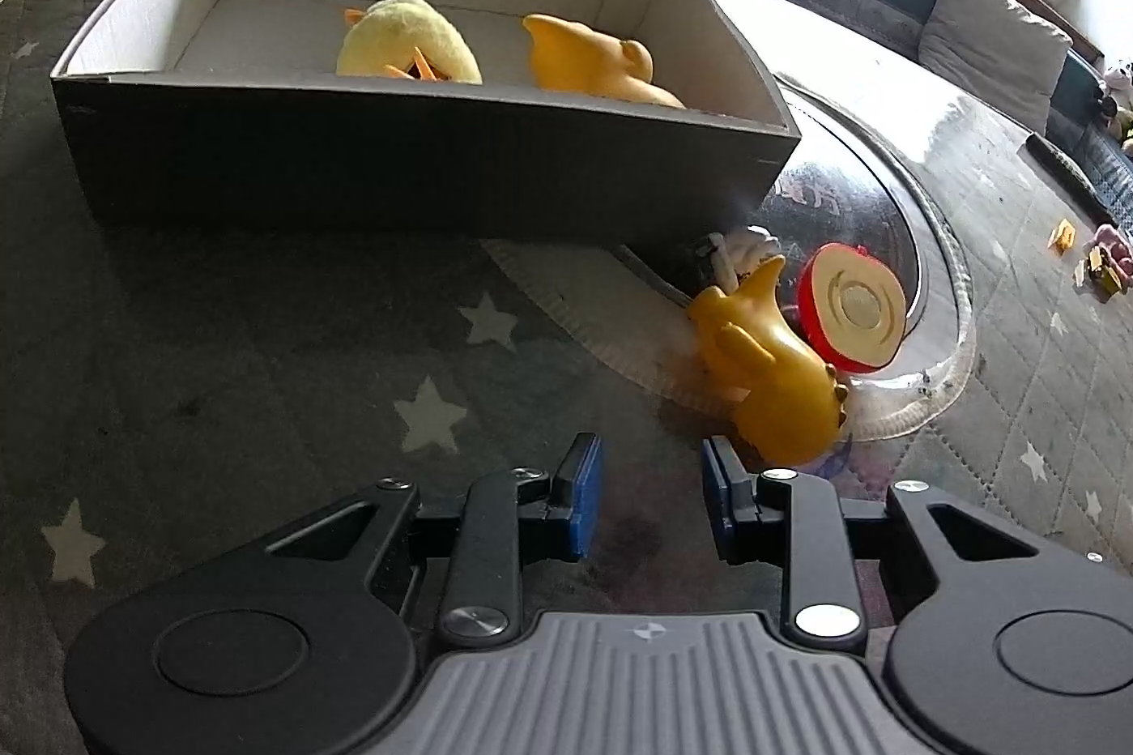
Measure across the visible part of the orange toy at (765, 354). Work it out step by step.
Actual span ~ 6.4 cm
Opposite edges: (735, 291), (814, 457)
Span in the image = sqrt((814 - 735)**2 + (457 - 291)**2) = 184 px
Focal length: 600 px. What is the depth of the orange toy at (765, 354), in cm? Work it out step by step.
Distance = focal length * actual span / span in the image = 600 * 6.4 / 184 = 20.9 cm
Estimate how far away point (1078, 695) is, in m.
0.04
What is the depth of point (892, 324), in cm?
25.2
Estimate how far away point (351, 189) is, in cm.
18.2
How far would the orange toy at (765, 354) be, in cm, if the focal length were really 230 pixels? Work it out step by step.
Distance = focal length * actual span / span in the image = 230 * 6.4 / 184 = 8.0 cm
